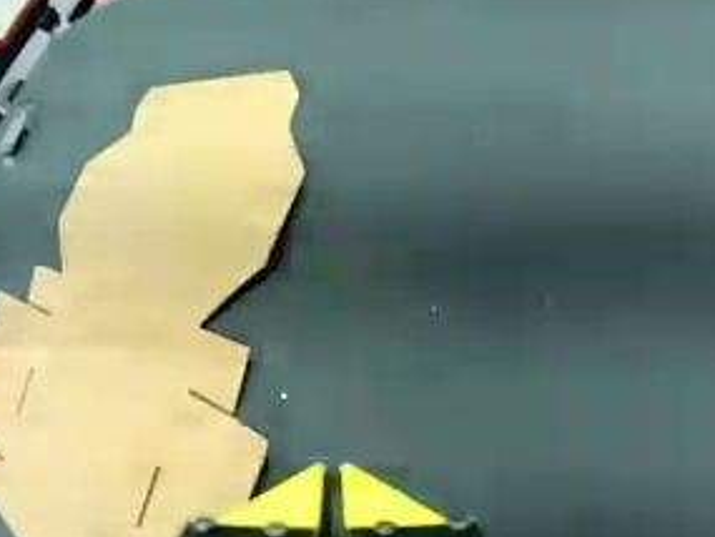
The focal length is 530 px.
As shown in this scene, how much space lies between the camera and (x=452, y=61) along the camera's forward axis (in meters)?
0.287

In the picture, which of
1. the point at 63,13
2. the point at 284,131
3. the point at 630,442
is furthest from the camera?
the point at 63,13

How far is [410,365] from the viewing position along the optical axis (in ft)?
0.761

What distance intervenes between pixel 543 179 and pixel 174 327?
0.227m

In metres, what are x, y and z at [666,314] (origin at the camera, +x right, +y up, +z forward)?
(0.125, -0.019, 0.186)

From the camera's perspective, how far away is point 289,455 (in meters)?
0.242

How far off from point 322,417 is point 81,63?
606 mm

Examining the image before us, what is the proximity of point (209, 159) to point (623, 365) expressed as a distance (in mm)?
291

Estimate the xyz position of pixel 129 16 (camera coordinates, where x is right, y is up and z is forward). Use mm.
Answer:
(-292, 329, 580)

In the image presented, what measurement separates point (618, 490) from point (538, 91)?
194 millimetres

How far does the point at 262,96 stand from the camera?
350 millimetres

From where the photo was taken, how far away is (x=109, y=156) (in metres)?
0.429

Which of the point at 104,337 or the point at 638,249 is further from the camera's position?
the point at 104,337

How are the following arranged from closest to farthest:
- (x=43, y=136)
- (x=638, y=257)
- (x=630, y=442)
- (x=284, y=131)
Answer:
1. (x=630, y=442)
2. (x=638, y=257)
3. (x=284, y=131)
4. (x=43, y=136)

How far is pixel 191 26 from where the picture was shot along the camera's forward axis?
466mm

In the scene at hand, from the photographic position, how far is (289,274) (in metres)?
0.283

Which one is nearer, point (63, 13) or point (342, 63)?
point (342, 63)

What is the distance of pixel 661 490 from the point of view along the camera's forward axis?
0.162m

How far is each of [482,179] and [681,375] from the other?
13.0 cm

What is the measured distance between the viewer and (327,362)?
25.2 centimetres

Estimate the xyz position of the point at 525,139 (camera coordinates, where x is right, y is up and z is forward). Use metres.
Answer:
(0.084, 0.064, 0.246)

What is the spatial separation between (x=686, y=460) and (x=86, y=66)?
2.358 feet

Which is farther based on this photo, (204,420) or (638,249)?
(204,420)
